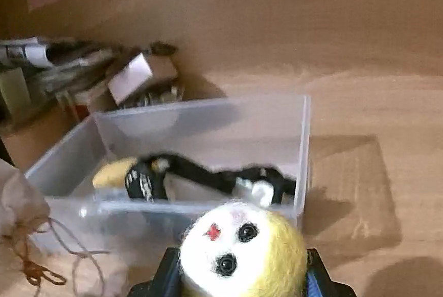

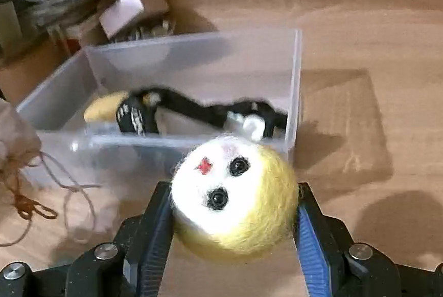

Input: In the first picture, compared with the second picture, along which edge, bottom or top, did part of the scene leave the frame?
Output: bottom
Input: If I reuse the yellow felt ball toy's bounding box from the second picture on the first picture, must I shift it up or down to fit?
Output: down
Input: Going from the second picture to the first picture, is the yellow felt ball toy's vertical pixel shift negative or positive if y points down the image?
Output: positive
